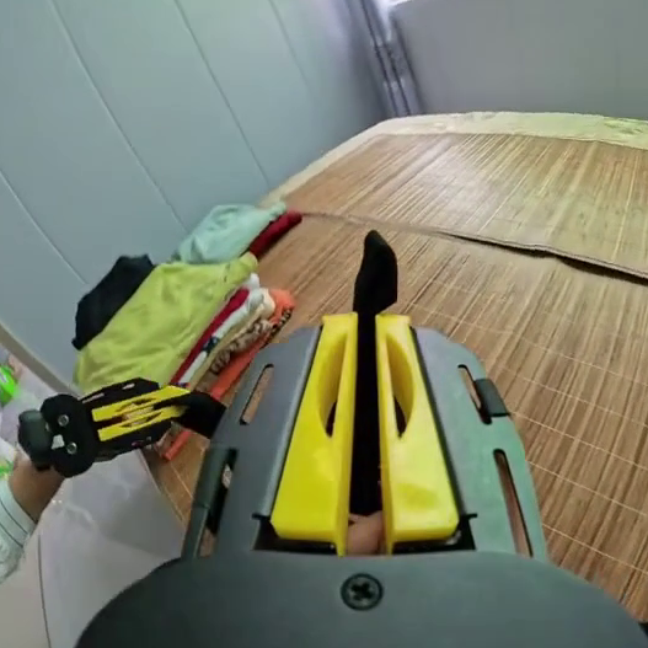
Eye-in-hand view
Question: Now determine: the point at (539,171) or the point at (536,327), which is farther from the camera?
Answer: The point at (539,171)

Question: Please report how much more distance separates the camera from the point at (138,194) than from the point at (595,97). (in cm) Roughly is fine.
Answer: 51 cm

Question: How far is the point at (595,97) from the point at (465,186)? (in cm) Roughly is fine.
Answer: 112 cm

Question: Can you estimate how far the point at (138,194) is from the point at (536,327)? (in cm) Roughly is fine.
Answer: 186 cm

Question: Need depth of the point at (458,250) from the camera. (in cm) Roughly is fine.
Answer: 73 cm

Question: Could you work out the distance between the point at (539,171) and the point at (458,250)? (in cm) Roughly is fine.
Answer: 44 cm

